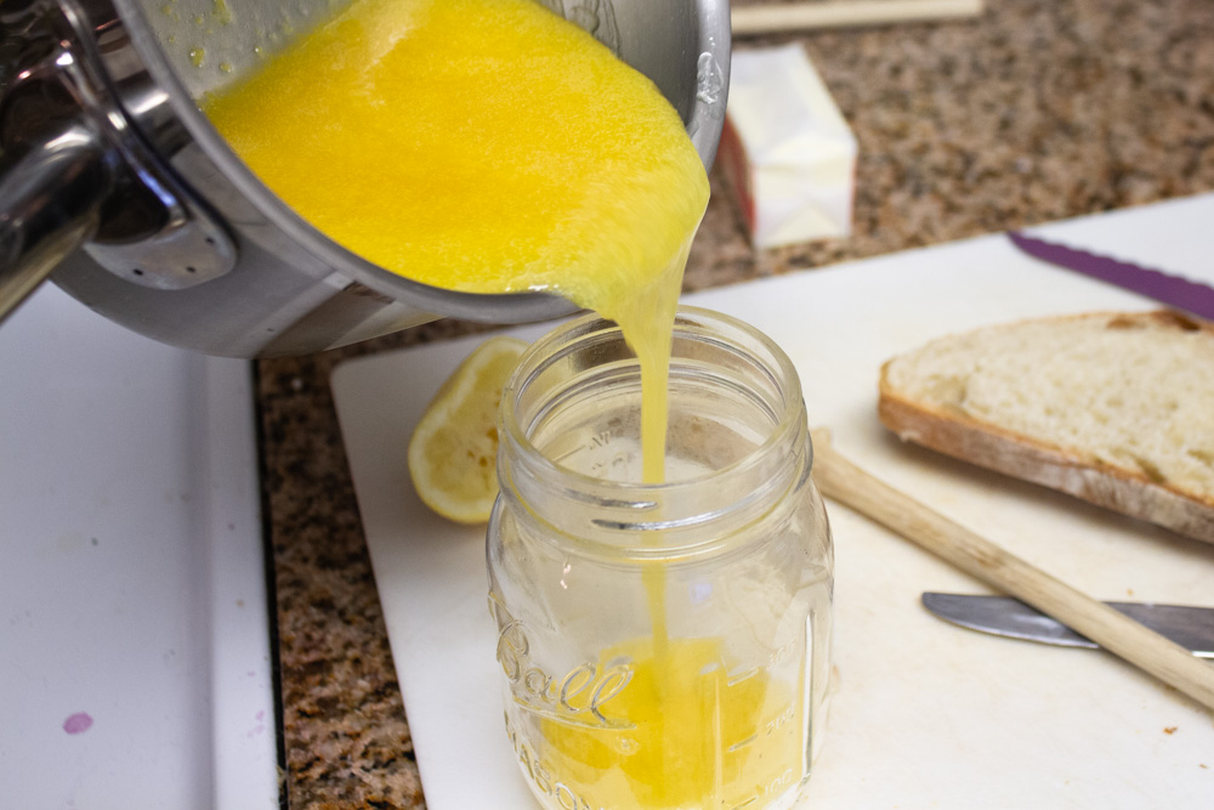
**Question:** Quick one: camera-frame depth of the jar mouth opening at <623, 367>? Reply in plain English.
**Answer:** The camera sees the jar mouth opening at <623, 367> at a depth of 0.457 m.

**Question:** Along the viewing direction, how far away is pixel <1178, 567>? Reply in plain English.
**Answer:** From the viewpoint of this photo, pixel <1178, 567> is 0.492 m away.

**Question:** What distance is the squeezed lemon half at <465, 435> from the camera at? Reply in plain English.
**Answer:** The estimated depth of the squeezed lemon half at <465, 435> from the camera is 0.499 m.

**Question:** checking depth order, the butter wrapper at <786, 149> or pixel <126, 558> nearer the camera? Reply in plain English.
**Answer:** Of the butter wrapper at <786, 149> and pixel <126, 558>, the camera is closer to pixel <126, 558>.

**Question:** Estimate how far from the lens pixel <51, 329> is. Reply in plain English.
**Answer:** In camera coordinates, pixel <51, 329> has a depth of 0.567 m.

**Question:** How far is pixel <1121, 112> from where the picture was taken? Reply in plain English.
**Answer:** Pixel <1121, 112> sits 0.693 m from the camera.

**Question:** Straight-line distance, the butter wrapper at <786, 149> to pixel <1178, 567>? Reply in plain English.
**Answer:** The distance of the butter wrapper at <786, 149> from pixel <1178, 567> is about 0.200 m.

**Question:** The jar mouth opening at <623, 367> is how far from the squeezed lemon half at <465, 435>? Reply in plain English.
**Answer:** A straight line from the squeezed lemon half at <465, 435> to the jar mouth opening at <623, 367> would be 0.065 m long.

